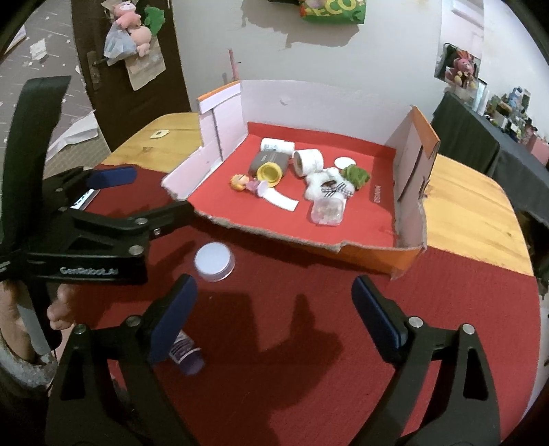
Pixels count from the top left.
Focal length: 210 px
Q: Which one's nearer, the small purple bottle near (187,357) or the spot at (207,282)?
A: the small purple bottle near (187,357)
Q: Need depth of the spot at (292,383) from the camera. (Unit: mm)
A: 131 mm
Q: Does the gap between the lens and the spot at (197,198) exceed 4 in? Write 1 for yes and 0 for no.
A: 1
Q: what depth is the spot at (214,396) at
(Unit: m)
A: 0.124 m
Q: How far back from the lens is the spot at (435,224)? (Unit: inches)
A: 8.9 in
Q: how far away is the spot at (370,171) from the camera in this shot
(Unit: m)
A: 0.285 m
